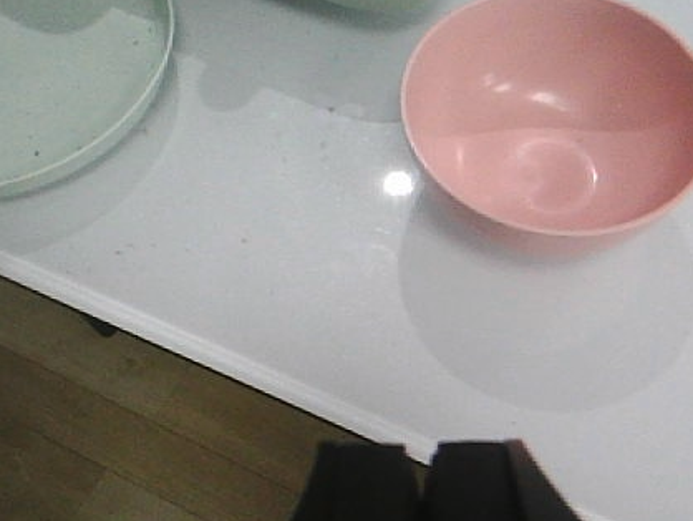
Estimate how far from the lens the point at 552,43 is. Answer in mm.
393 millimetres
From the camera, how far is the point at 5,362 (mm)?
1217 millimetres
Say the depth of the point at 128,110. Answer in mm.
415 millimetres
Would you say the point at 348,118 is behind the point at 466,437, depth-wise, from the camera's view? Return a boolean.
True
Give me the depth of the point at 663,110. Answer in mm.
377 millimetres
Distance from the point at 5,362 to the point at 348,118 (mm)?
961 millimetres
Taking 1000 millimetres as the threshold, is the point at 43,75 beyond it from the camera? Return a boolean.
False
